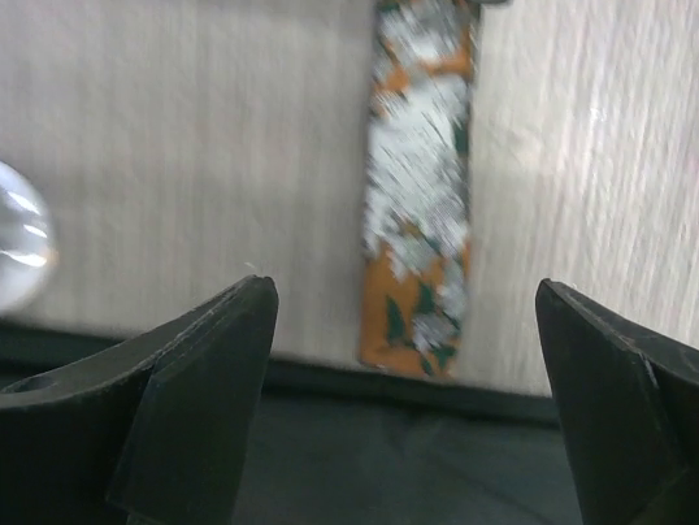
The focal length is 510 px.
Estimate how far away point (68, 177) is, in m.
0.193
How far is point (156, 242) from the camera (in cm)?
19.6
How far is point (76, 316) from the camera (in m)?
0.201
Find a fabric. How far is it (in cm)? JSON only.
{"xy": [417, 222], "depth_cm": 16.0}
